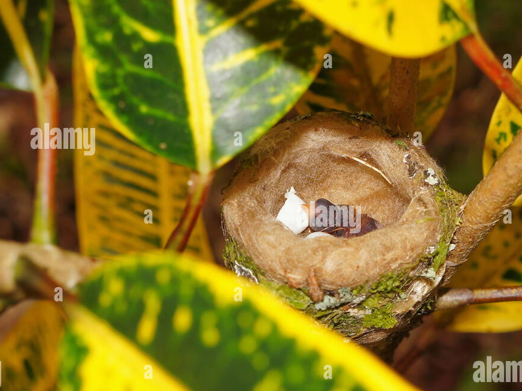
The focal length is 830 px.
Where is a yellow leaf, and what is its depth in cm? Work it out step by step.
Pixel: (125, 189)
Edges: (75, 52), (159, 248)
Size in pixels = √((159 − 75)² + (248 − 52)²) = 213 px
Real size ≈ 4.6 cm
Depth = focal length × real size / size in pixels = 830 × 4.6 / 213 = 17.9 cm
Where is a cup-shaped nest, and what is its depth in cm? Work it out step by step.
Pixel: (351, 262)
Edges: (242, 160), (440, 279)
Size in pixels = √((440 − 242)² + (279 − 160)²) = 231 px
Real size ≈ 4.4 cm
Depth = focal length × real size / size in pixels = 830 × 4.4 / 231 = 15.8 cm
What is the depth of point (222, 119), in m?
0.131
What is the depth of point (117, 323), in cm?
10.5
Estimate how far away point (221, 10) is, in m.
0.130
